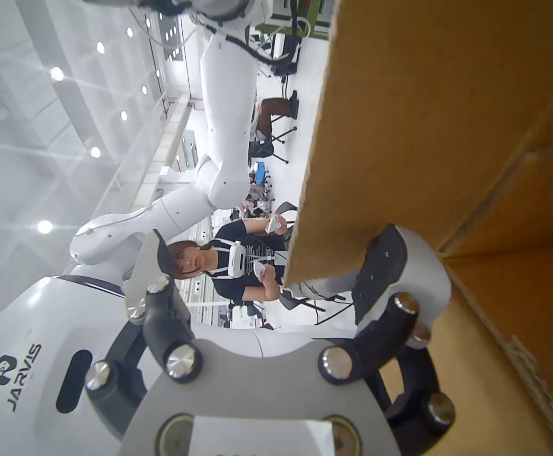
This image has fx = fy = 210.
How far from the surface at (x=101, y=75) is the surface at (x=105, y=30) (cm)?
90.9 cm

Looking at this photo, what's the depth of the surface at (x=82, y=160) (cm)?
402.4 cm

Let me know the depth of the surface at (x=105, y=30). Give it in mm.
3736 mm

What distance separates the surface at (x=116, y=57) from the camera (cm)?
415.7 cm

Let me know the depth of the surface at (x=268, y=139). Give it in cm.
313.3 cm

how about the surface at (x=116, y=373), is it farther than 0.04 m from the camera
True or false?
true

